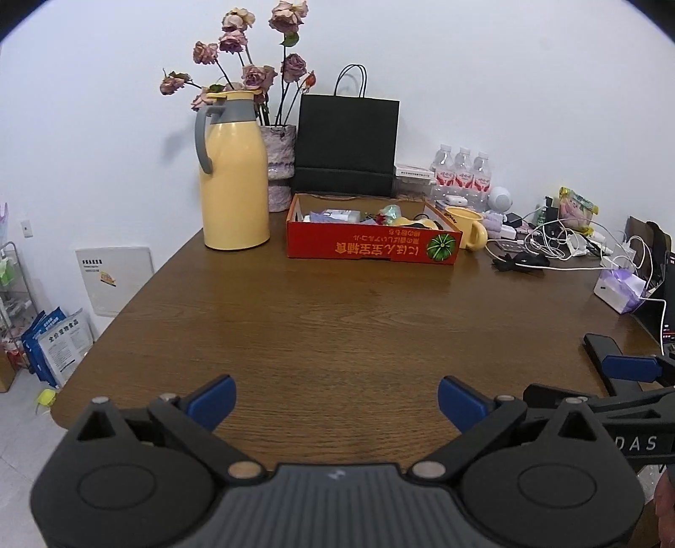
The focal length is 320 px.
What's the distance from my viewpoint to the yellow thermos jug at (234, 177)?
It's 20.1 in away.
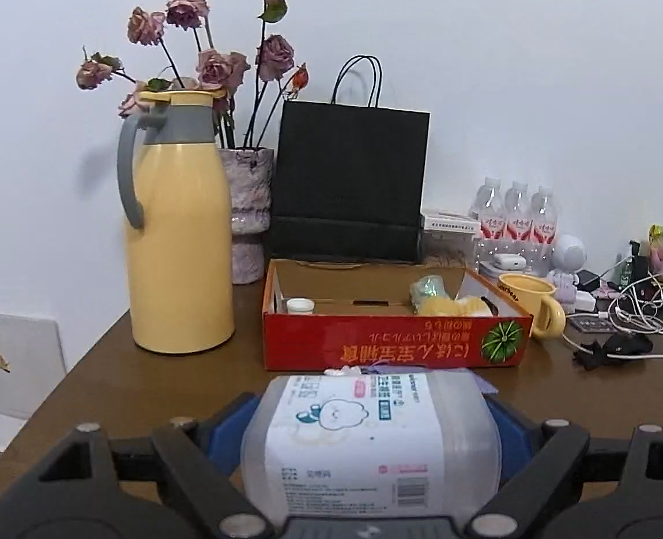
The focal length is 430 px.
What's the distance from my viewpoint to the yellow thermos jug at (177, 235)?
It's 18.1 in away.
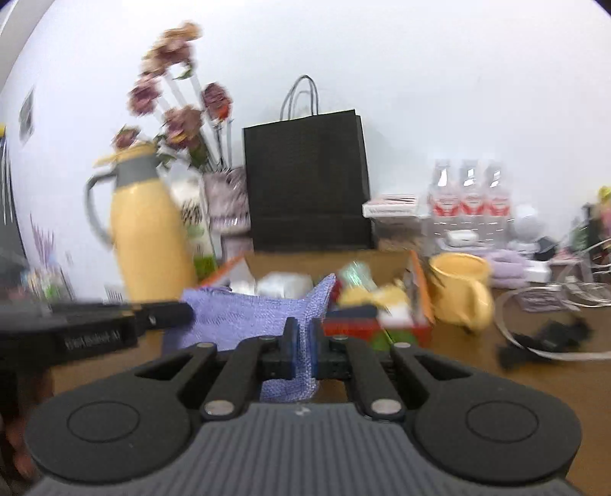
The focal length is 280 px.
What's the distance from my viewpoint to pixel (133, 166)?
It's 15.1 in away.
